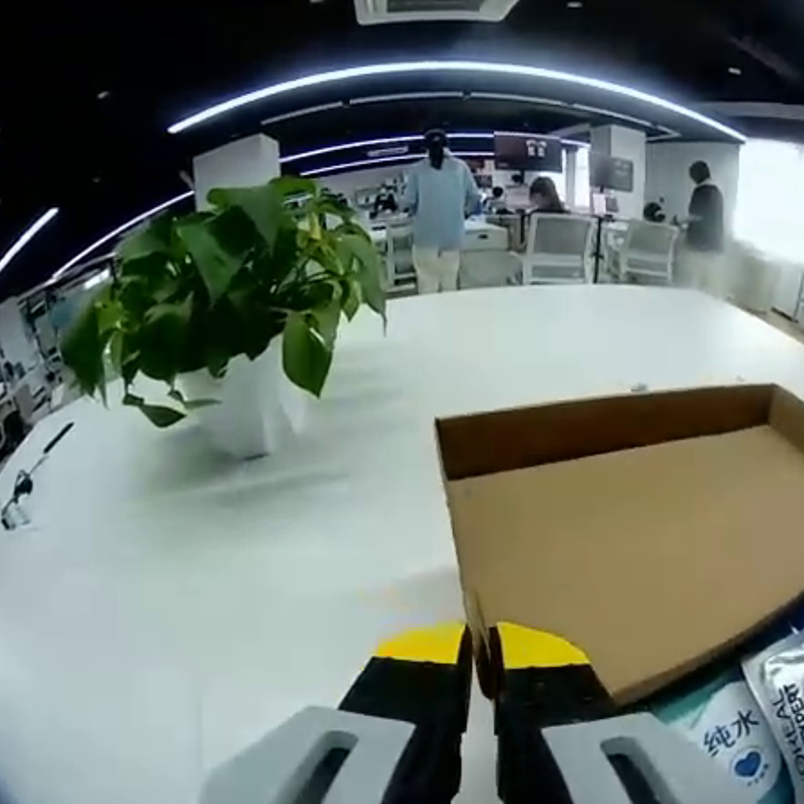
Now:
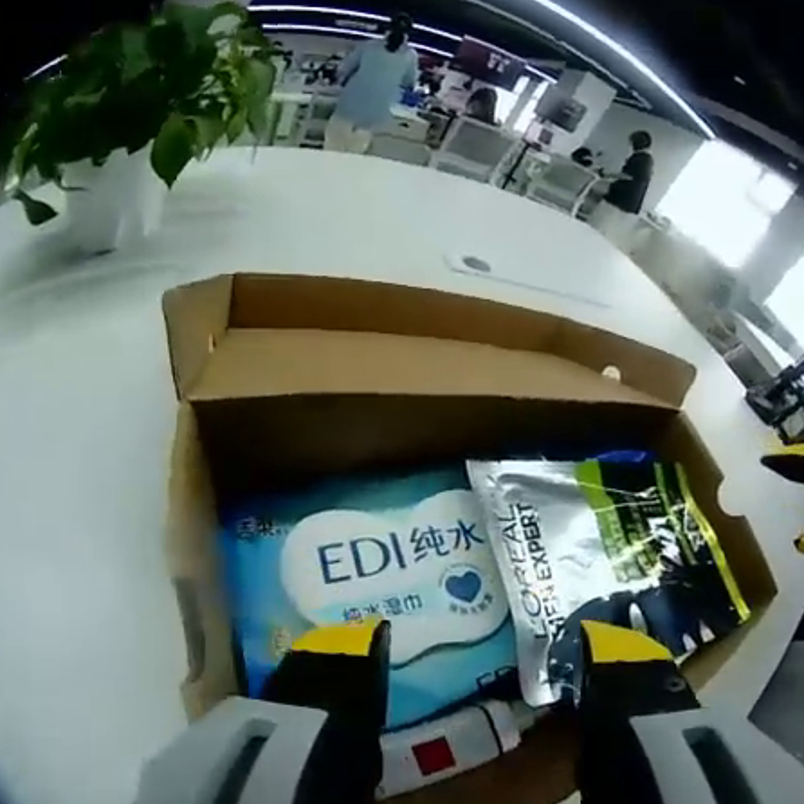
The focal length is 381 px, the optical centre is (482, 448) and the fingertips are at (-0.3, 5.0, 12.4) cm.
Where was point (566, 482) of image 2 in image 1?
out of view
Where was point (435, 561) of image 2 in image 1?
[725, 753]
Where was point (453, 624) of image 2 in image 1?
[742, 796]
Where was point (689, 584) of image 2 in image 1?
out of view
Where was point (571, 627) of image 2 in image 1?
out of view
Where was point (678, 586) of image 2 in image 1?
out of view
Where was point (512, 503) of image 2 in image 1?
[780, 686]
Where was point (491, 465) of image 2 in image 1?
[759, 655]
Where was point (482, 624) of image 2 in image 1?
[761, 788]
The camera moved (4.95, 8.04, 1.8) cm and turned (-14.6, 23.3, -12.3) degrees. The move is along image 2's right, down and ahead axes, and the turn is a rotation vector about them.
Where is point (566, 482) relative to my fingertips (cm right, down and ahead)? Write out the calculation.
Match in image 1: out of view, so can't triangulate
Estimated depth ≈ 19.7 cm
Right of the camera = (x - centre x) · depth / focal length = (566 - 482) · 19.7 / 381 = 4.3 cm
Down from the camera = (y - centre y) · depth / focal length = (482 - 448) · 19.7 / 381 = 1.8 cm
From the fingertips = (right, down, depth) - fingertips = (4.3, 1.8, 19.7) - (-0.3, 5.0, 12.4) = (4.6, -3.2, 7.3) cm
Would the fingertips close on that exact spot? no
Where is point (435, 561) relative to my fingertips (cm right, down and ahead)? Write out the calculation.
Match in image 1: (725, 753)
Lens distortion: too large to triangulate
Estimated depth ≈ 16.0 cm
Right of the camera ≈ -2.1 cm
Down from the camera ≈ 4.9 cm
From the fingertips = (right, down, depth) - fingertips = (-2.1, 4.9, 16.0) - (-0.3, 5.0, 12.4) = (-1.8, -0.1, 3.6) cm
Would the fingertips close on that exact spot? no
